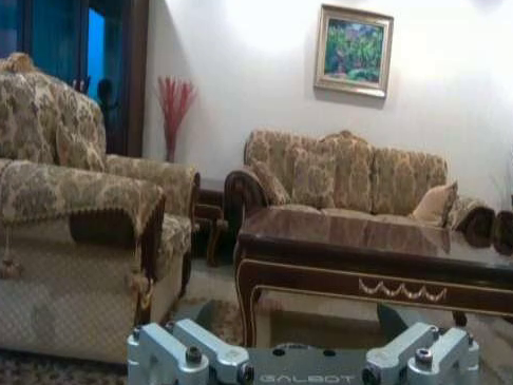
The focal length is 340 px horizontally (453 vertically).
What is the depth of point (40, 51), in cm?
326.3
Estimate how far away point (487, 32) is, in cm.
371.3
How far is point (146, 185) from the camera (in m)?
1.478
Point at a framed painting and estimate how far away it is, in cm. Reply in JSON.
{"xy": [353, 51], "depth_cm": 368.6}
